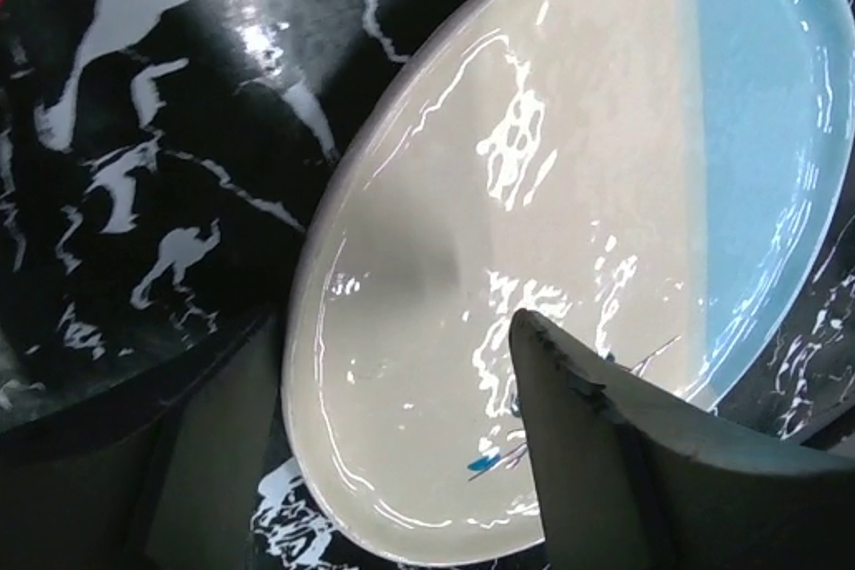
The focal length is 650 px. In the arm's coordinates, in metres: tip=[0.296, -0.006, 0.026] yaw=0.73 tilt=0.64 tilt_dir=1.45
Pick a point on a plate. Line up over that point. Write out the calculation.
Plate: pixel (608, 151)
Where the gripper would land: (373, 305)
Offset right in the picture ≈ 0.070 m
Offset up in the picture ≈ 0.030 m
Picture right, in the arm's axes = (cos(yaw), sin(yaw)) = (cos(0.73), sin(0.73)) = (0.745, 0.667)
Picture up, in the arm's axes = (-sin(yaw), cos(yaw)) = (-0.667, 0.745)
Move = offset right × picture right + offset up × picture up = 0.070 × (0.745, 0.667) + 0.030 × (-0.667, 0.745) = (0.032, 0.069) m
Target = tip + move = (0.296, -0.006) + (0.032, 0.069) = (0.328, 0.063) m
Distance to move = √(0.032² + 0.069²) = 0.076 m
Already lined up (within 0.02 m)? 0.076 ≥ 0.02, so no
